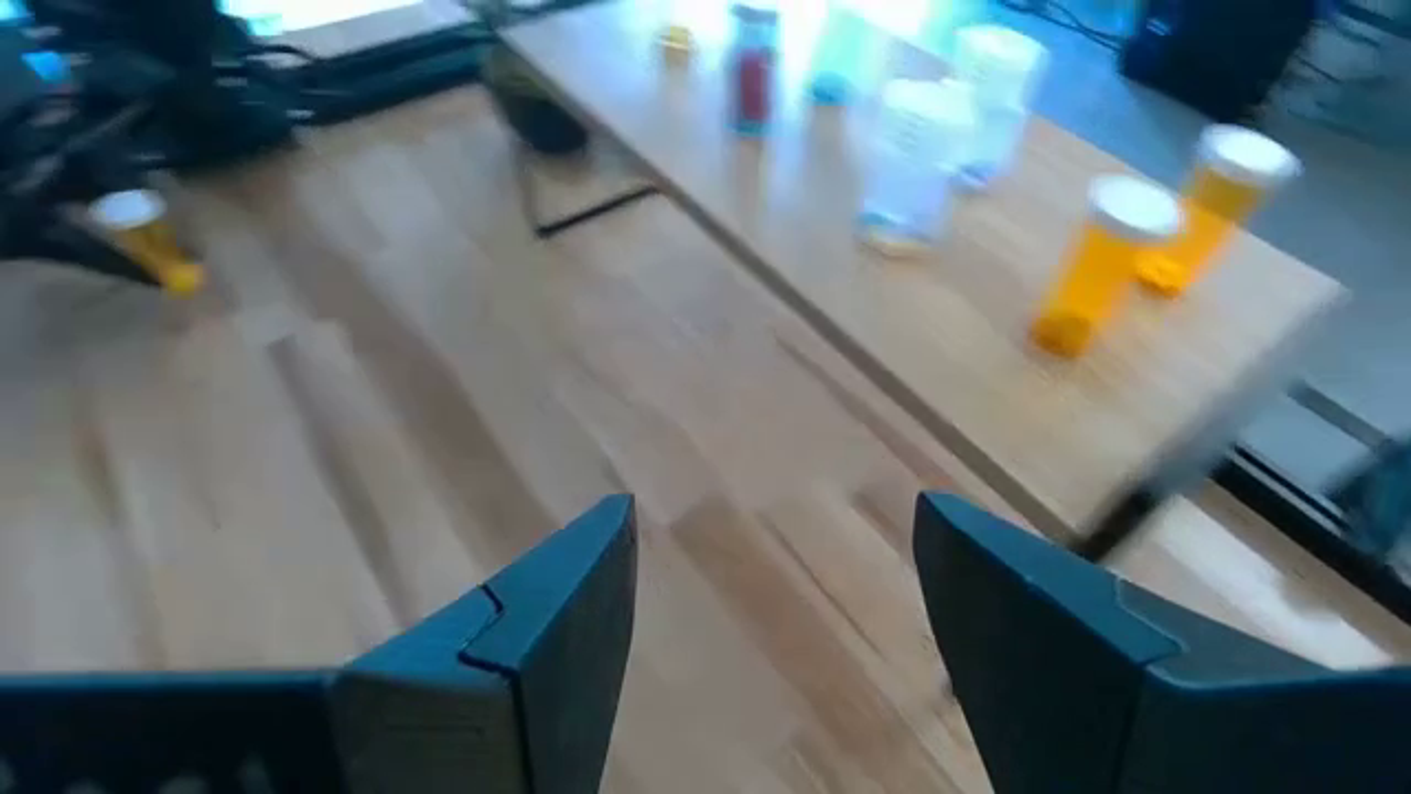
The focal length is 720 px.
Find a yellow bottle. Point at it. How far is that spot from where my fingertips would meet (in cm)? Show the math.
Where the fingertips would meet: pixel (790, 521), depth ~ 10.9 cm
Yellow bottle: pixel (1134, 210), depth ~ 22.3 cm
Forward = object depth - fingertip depth = 22.3 - 10.9 = 11.4 cm
Right of the fingertips ~ 11.9 cm
Down from the fingertips ~ -7.8 cm
Total distance = sqrt(forward**2 + right**2 + down**2) = sqrt(11.4**2 + 11.9**2 + (-7.8)**2) = 18.2 cm
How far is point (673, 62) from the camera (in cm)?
38.8
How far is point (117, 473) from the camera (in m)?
0.38
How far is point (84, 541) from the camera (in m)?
0.35
